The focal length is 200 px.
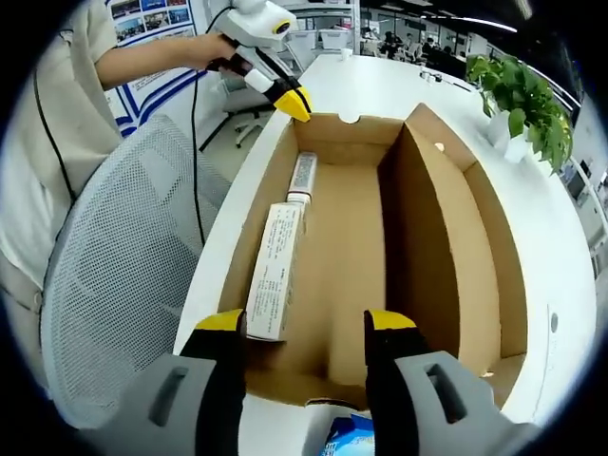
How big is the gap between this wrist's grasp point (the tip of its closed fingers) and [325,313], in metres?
0.064

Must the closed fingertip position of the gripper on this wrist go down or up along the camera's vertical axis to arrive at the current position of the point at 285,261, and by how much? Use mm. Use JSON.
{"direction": "up", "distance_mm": 27}

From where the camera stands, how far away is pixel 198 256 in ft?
0.877

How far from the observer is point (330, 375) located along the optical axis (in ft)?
0.477

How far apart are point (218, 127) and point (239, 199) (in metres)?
2.108

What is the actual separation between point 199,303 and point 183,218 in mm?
123

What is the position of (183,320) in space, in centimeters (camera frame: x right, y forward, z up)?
(-14.3, 18.5, -11.3)

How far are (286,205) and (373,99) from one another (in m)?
0.489

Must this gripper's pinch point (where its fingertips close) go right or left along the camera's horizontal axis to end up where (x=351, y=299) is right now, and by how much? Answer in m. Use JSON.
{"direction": "right", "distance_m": 0.035}

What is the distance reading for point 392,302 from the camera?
0.179 meters

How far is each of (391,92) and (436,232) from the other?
595 millimetres

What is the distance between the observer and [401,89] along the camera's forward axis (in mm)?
530

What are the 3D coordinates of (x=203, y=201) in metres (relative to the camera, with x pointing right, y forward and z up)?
(-0.153, 0.274, 0.035)

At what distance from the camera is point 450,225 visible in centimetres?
12.9

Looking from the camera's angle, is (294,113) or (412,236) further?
(294,113)

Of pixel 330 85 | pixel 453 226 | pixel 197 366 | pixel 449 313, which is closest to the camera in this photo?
pixel 197 366

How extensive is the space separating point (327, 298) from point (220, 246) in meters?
0.145

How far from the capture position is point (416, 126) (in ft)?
0.713

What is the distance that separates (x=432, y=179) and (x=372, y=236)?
0.319ft

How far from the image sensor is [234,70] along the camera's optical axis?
0.179 metres

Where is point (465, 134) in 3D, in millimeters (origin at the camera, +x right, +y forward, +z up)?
(421, 360, 238)

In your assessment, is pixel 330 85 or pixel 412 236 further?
pixel 330 85

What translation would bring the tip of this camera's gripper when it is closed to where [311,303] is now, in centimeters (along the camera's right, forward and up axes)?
(-0.5, 6.2, -2.3)

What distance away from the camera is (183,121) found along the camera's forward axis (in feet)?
4.509

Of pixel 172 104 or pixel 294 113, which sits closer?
pixel 294 113

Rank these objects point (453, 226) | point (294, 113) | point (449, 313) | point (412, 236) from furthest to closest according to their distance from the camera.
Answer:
1. point (294, 113)
2. point (412, 236)
3. point (453, 226)
4. point (449, 313)

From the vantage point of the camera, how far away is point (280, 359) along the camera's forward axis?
6.22 inches
